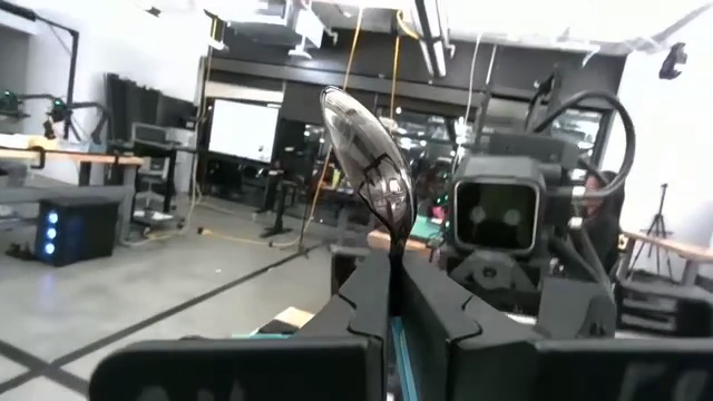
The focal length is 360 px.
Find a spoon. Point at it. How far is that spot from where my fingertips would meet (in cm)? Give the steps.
Where the fingertips would meet: pixel (393, 267), depth ≈ 11.0 cm
Spoon: pixel (372, 162), depth ≈ 10.4 cm
Ahead = object depth - fingertip depth = 10.4 - 11.0 = -0.6 cm
Right of the fingertips ≈ -0.7 cm
Down from the fingertips ≈ -3.1 cm
Total distance = √(ahead² + right² + down²) = √((-0.6)² + (-0.7)² + (-3.1)²) = 3.2 cm
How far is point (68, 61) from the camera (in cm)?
352.2
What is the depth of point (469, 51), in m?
4.431
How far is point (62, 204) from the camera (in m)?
2.475
